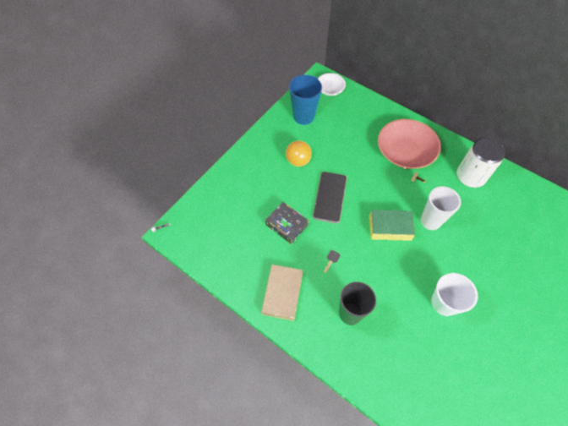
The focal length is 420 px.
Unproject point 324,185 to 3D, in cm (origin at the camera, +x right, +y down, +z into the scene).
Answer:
(10.3, -6.9, 106.5)

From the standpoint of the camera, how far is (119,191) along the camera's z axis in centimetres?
180.0

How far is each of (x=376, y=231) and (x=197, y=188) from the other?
456 millimetres

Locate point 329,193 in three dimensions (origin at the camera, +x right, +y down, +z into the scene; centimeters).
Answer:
(11.3, -4.7, 105.3)

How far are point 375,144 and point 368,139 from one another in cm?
2.4

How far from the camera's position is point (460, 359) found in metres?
0.88

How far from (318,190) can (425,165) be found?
276 millimetres

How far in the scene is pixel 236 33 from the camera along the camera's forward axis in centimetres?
227.2

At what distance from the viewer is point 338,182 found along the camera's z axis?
106.9 centimetres

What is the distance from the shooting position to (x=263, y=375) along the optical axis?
1448 millimetres

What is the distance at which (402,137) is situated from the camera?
44.96 inches

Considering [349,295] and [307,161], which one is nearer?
[349,295]

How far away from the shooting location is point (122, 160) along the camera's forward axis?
1.88 m

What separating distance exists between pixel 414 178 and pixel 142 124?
138.9cm

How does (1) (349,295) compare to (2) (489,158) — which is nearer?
(1) (349,295)

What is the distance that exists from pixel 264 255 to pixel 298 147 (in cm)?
28.7

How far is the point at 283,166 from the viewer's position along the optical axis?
3.620ft

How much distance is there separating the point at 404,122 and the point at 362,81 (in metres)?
0.27

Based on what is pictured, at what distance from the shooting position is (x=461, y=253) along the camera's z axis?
987 mm

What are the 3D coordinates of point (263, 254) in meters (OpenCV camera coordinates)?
(-0.049, 0.098, 0.985)
